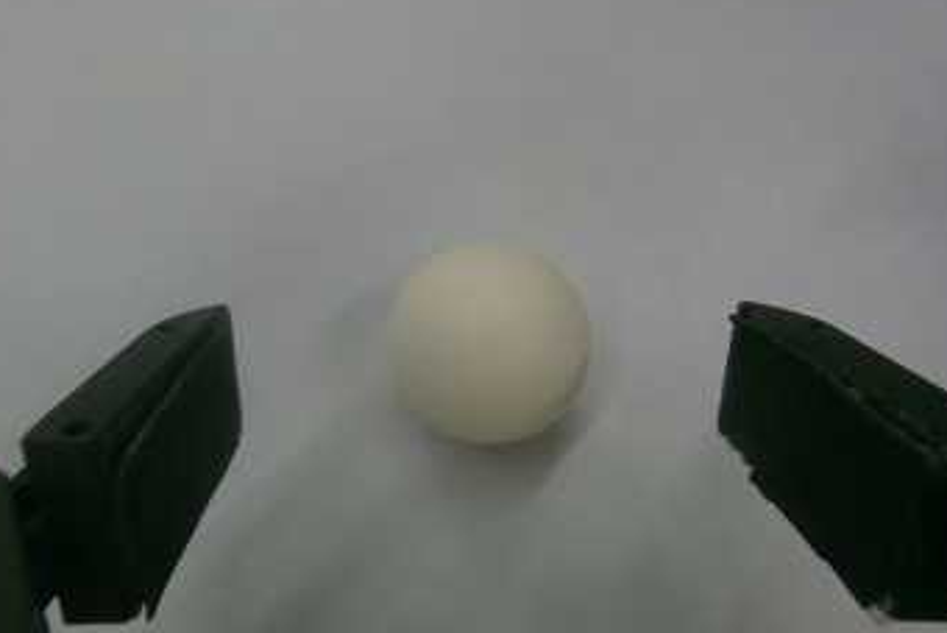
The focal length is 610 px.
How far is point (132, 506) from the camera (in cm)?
6.5
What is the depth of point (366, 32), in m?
0.222
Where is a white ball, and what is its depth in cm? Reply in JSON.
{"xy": [488, 316], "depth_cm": 10.7}
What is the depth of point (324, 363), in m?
0.140
